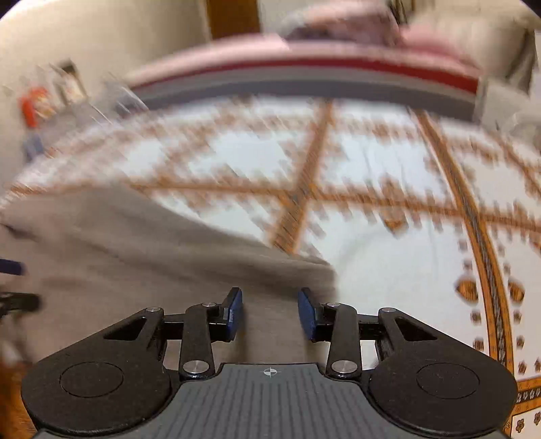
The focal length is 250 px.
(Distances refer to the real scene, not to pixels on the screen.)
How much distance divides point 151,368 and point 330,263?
16.1cm

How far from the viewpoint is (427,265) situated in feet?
0.58

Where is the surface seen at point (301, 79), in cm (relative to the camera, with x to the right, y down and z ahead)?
(11.4, -59.7, 84.0)

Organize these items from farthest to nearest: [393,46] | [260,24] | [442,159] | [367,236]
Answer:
1. [260,24]
2. [393,46]
3. [442,159]
4. [367,236]

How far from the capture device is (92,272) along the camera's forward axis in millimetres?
178

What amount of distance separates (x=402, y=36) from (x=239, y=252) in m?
1.26

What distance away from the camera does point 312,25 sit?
831 millimetres

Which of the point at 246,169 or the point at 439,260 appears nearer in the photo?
the point at 439,260

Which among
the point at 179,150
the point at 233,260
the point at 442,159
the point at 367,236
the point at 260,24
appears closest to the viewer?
the point at 233,260

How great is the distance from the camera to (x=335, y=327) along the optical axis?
78 mm

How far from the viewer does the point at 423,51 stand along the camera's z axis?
0.75 meters

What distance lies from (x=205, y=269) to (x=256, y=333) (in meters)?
0.06

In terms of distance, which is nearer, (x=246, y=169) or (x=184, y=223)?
(x=184, y=223)

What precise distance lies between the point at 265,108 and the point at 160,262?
0.39 metres

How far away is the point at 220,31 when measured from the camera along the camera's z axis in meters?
2.96

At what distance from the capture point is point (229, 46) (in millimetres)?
1210

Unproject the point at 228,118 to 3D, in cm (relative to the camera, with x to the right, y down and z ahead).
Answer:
(-8.2, -21.7, 43.5)

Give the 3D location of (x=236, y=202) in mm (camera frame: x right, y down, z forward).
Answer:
(-37, -32, 255)

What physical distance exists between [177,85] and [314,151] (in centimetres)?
104.9

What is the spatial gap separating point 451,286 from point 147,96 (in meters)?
1.41

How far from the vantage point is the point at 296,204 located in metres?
0.24

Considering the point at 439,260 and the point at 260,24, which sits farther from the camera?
the point at 260,24

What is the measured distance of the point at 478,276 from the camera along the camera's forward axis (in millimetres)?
160
